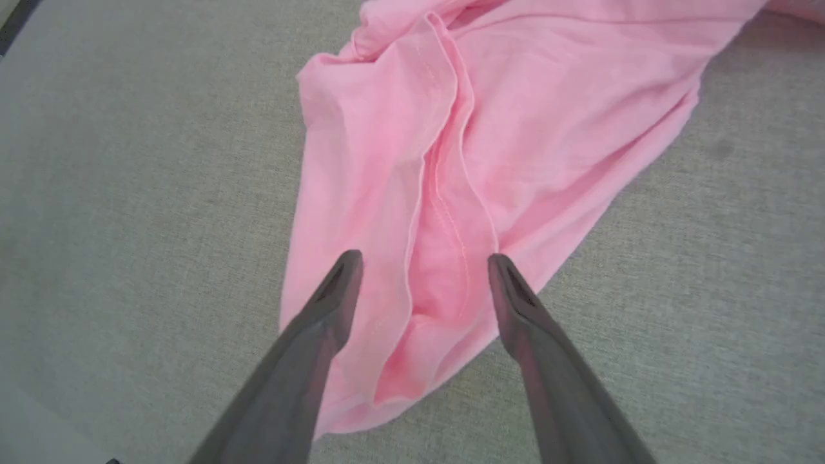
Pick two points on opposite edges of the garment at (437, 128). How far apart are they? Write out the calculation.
Actual size ≈ 14.3 cm
Opposite edges: (345, 46), (573, 248)
Size in the image = √((573 − 345)² + (248 − 46)²) = 305 px
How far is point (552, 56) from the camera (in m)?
0.125
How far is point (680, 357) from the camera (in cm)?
12.2
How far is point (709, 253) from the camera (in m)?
0.126
